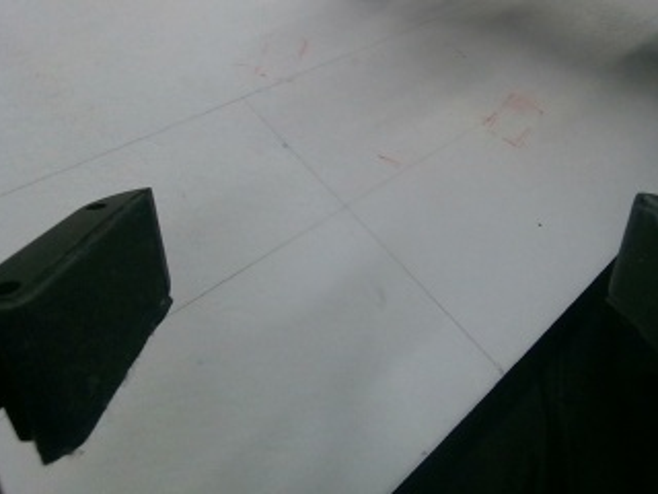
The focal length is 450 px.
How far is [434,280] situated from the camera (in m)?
0.209

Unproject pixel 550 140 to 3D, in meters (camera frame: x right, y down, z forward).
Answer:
(0.139, -0.067, 0.270)

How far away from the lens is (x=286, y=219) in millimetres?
217

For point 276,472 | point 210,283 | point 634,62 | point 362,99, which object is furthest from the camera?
point 634,62

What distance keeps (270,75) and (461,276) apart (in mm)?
164

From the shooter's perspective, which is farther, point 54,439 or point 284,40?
point 284,40

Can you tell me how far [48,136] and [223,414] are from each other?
162 millimetres

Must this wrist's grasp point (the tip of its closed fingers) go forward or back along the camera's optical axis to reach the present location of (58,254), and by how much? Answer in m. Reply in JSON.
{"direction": "back", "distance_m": 0.040}

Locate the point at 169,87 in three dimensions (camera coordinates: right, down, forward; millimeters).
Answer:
(-88, -89, 254)

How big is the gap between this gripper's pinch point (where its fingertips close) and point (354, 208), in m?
0.119

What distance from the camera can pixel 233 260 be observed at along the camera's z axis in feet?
0.664

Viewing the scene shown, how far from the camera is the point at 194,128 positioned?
241 millimetres

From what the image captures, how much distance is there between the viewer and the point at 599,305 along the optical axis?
21.5 cm

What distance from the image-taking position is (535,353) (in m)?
0.197

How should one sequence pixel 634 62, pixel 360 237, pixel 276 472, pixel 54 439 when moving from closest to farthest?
pixel 54 439 < pixel 276 472 < pixel 360 237 < pixel 634 62

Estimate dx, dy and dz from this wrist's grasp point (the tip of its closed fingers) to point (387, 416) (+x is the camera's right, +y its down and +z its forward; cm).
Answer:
(1.0, 7.1, 6.7)

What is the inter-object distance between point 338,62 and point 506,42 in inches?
5.28

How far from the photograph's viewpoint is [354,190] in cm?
23.2

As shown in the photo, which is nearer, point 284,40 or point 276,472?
point 276,472

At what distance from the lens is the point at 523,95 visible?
290mm

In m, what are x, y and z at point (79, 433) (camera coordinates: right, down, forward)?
(-0.036, 0.027, 0.068)

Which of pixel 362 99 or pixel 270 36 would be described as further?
pixel 270 36

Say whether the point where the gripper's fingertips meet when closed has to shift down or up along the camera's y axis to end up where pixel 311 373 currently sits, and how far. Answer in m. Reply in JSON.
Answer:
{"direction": "down", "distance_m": 0.055}

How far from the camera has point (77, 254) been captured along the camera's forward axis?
68mm

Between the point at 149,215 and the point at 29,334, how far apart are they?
0.101ft

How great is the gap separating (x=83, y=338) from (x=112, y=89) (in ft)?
0.721

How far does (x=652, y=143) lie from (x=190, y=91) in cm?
29.6
